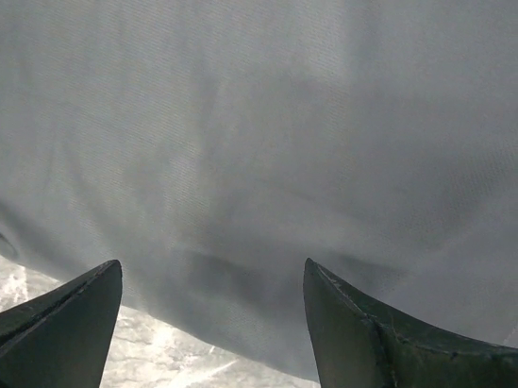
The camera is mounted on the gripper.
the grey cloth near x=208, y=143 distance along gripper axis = 58 mm
